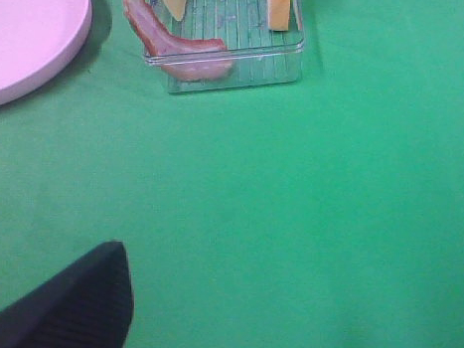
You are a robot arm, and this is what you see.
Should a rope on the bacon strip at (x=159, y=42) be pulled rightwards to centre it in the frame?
Yes
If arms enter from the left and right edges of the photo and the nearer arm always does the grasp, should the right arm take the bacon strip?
No
